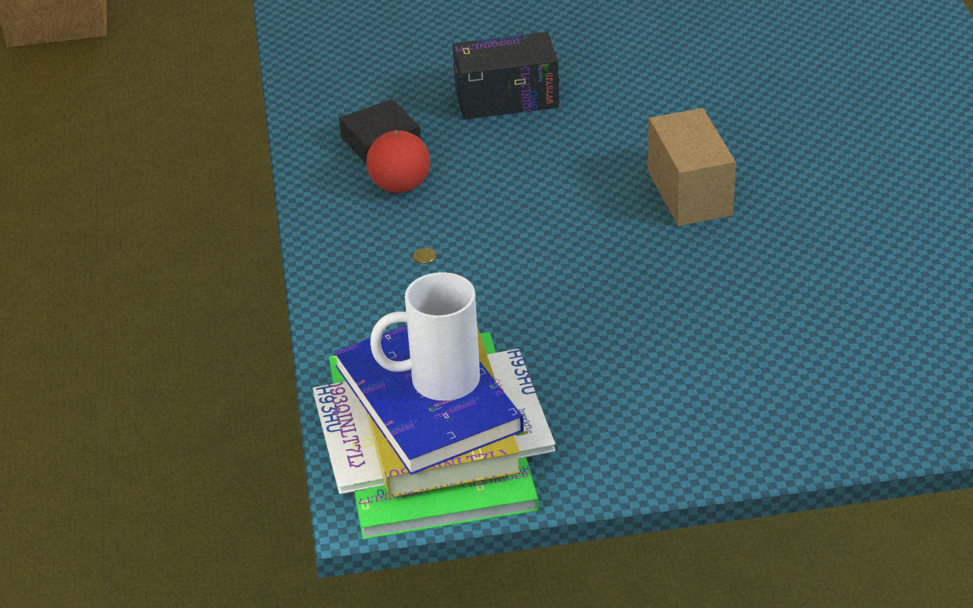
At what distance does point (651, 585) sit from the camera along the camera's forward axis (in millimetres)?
2923

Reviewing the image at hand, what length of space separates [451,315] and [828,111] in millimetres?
732

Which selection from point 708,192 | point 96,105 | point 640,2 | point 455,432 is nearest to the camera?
point 455,432

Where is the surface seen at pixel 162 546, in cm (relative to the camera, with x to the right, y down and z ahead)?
(-49.3, 36.8, 302.4)

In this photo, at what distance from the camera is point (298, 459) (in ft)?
10.353

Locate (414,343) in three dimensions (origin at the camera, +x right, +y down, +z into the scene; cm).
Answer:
(-6.7, 3.7, 186.9)

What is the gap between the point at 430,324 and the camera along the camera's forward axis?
1839 mm

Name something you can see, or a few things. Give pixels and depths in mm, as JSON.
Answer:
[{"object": "box", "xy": [691, 166], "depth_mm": 2168}]

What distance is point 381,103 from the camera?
93.16 inches

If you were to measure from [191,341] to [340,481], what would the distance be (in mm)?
1542

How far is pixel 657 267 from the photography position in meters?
2.157

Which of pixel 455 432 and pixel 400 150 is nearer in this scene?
pixel 455 432

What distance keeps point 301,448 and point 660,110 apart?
1.046 meters

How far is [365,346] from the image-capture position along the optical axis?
1965 mm

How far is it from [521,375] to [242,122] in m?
1.998

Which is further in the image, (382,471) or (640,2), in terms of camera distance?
(640,2)

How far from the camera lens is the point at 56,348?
338.6 centimetres

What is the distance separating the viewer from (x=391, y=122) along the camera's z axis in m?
2.335
